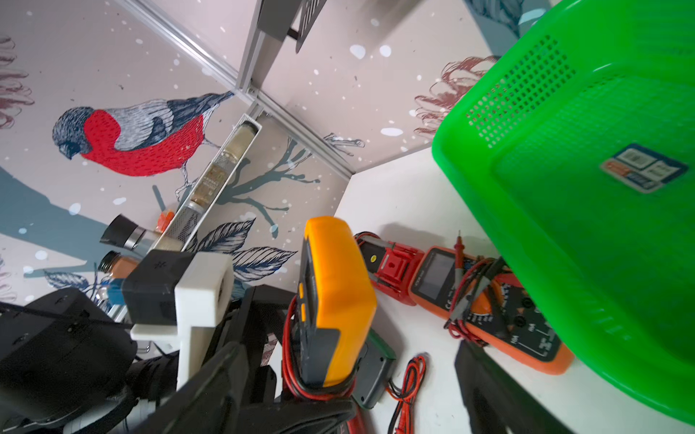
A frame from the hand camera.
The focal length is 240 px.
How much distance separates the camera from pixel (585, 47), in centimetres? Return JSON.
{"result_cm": 31.4}

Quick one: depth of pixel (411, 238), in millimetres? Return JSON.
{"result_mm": 461}

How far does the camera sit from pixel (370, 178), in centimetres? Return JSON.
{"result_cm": 71.7}

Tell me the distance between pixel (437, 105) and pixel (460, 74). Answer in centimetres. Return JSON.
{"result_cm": 7.8}

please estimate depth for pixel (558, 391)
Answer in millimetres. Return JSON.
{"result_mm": 218}

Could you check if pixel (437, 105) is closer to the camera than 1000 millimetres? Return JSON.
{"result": true}

